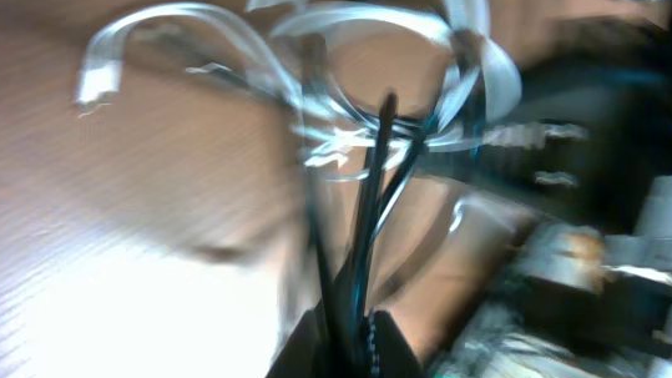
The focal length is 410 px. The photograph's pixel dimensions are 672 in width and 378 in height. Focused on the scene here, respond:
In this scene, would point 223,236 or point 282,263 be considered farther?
point 282,263

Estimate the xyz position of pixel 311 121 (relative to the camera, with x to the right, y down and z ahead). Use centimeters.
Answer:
(-1.8, -4.9, 29.8)

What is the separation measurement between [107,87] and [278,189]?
0.118 meters

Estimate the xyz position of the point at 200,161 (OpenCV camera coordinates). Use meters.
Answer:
(-0.083, -0.017, 0.250)

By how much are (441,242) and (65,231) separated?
0.309 metres

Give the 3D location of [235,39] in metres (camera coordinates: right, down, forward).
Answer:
(-0.064, -0.095, 0.258)

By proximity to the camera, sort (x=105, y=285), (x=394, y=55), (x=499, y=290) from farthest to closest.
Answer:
(x=499, y=290) → (x=394, y=55) → (x=105, y=285)

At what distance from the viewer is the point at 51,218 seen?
8.13 inches

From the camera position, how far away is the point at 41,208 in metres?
0.204

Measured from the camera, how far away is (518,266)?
1.451 feet

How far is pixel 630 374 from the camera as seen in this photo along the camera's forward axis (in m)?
0.333

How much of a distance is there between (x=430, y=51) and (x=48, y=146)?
0.996 ft

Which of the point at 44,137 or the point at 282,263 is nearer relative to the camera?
the point at 44,137

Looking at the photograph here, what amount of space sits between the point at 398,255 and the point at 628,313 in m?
0.195

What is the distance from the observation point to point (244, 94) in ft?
0.867

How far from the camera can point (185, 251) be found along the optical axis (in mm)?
248

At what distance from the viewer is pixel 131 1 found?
0.221 m

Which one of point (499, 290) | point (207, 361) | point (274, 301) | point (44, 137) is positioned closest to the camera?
point (44, 137)

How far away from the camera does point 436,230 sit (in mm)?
392

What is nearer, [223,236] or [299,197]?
[223,236]

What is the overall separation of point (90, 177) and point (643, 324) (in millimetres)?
408

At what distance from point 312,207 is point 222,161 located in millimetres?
77

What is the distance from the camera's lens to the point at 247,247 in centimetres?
27.3
